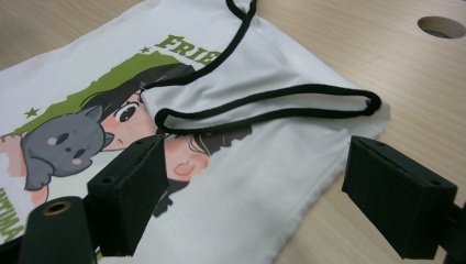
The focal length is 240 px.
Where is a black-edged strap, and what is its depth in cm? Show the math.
Pixel: (321, 89)
Endpoints: (154, 119), (377, 96)
Size in the image = √((377 − 154)² + (119 − 96)²) = 224 px
Physical size ≈ 18.7 cm
Distance from the camera = focal length × physical size / size in the image = 240 × 18.7 / 224 = 20.0 cm
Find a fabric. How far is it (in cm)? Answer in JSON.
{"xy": [251, 173], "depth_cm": 17.3}
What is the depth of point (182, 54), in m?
0.261
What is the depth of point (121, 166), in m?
0.074
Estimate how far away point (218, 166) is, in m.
0.177
